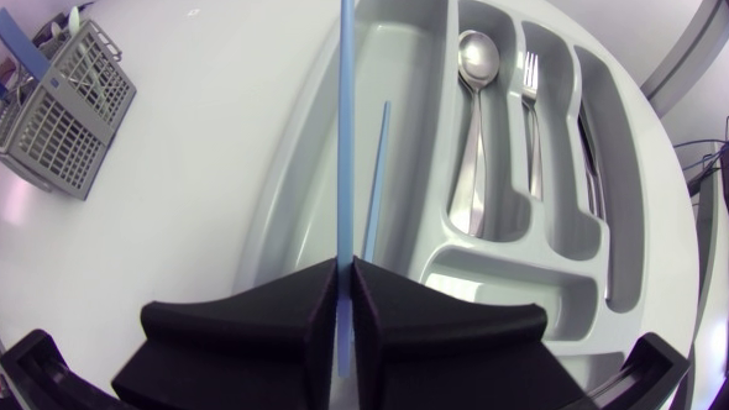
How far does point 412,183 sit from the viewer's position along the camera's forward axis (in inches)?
7.52

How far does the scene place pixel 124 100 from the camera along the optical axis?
197 millimetres

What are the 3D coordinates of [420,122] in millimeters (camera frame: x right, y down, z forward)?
(44, -64, 210)

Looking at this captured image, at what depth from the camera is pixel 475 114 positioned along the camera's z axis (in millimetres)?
209

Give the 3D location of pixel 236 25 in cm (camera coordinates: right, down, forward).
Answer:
(-15.0, -21.3, 25.9)

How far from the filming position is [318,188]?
0.618 feet

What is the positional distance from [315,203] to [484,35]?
0.731 feet

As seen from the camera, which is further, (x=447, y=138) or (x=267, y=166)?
(x=267, y=166)

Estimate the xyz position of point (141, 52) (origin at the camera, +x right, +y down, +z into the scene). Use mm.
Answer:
(-304, -207, 250)

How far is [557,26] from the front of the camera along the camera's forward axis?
29.6 cm

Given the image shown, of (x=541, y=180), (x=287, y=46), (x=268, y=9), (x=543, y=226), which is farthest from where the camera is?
(x=268, y=9)

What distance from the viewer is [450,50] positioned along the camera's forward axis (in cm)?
17.2

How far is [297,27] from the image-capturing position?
0.832 ft

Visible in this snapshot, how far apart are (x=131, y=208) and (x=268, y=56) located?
0.194m

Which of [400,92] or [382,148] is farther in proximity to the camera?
[400,92]

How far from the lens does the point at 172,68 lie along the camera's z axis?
23.5 cm

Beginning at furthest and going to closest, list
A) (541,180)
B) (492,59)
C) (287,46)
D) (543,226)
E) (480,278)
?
(287,46), (492,59), (541,180), (480,278), (543,226)

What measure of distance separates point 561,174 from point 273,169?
22.0 centimetres

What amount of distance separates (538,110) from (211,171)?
295mm

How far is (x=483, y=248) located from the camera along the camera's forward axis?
0.135 metres

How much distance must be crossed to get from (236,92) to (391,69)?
142 millimetres

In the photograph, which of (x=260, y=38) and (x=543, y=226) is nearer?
(x=543, y=226)
